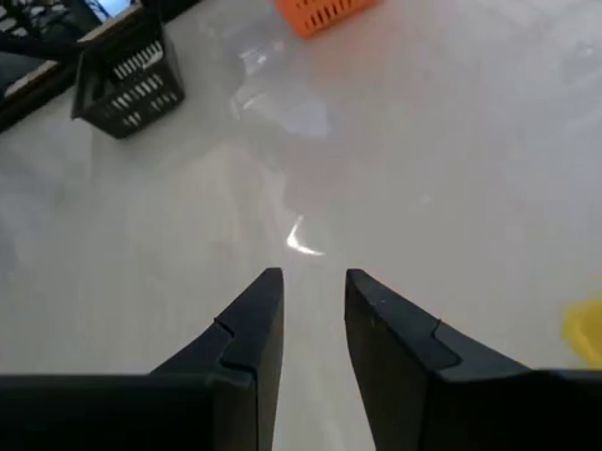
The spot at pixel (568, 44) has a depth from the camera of 26.1 cm.
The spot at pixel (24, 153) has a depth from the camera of 52.9 cm.
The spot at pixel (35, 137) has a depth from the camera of 54.5 cm.
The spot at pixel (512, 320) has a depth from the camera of 18.7 cm.
